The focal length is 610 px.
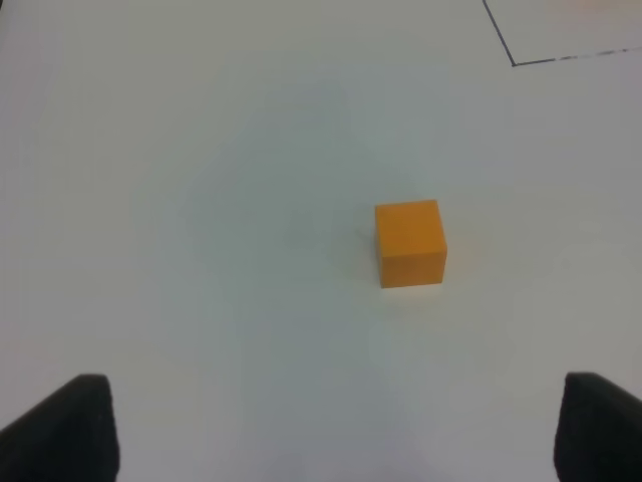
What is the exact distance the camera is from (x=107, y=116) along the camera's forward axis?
496 millimetres

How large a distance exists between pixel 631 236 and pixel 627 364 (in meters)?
0.090

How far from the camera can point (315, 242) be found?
41.1 cm

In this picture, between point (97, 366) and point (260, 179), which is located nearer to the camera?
point (97, 366)

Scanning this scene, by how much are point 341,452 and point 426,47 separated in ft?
1.124

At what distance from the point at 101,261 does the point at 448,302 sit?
231 millimetres

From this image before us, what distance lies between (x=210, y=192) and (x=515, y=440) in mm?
258

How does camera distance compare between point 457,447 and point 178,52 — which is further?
point 178,52

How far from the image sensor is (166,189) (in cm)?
44.8

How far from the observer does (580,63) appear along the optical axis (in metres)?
0.491

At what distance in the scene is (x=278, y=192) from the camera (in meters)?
0.438

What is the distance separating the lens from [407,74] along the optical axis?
1.642 ft

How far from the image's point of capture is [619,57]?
19.35 inches

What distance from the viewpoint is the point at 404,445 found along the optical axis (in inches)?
13.00

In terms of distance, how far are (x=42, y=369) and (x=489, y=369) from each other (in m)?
0.265

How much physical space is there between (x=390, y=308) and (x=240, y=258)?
0.106 m

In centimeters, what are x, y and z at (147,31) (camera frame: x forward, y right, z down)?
(55.8, -15.6, -18.7)

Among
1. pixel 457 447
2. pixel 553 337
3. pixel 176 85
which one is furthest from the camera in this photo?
pixel 176 85

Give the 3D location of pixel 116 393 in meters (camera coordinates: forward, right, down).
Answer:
(0.359, -0.118, 0.091)

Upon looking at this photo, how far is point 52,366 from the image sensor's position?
372 mm

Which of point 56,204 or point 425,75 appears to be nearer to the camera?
point 56,204

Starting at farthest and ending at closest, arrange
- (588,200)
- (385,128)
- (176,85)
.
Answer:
1. (176,85)
2. (385,128)
3. (588,200)

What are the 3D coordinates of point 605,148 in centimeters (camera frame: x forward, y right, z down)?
(43.9, 20.3, -6.4)
